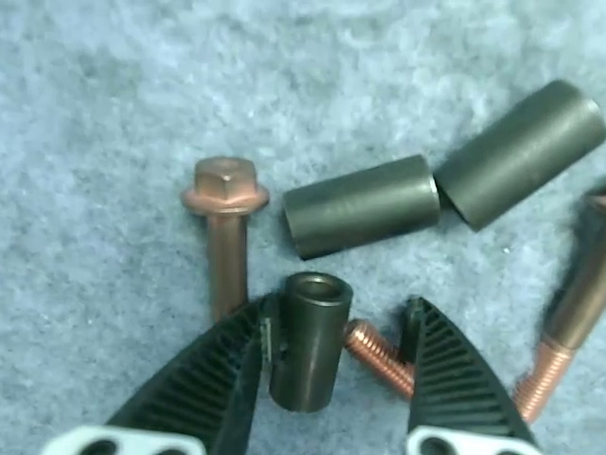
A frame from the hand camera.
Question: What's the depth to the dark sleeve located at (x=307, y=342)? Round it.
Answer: Roughly 10 cm.

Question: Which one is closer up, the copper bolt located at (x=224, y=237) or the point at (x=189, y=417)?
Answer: The point at (x=189, y=417).

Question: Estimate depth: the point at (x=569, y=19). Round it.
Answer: Roughly 9 cm.

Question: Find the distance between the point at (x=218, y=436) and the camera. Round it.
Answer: Roughly 8 cm.

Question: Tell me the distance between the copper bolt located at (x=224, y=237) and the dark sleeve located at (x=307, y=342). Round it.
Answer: Roughly 3 cm.

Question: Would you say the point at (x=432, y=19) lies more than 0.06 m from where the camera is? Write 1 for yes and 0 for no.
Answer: 1

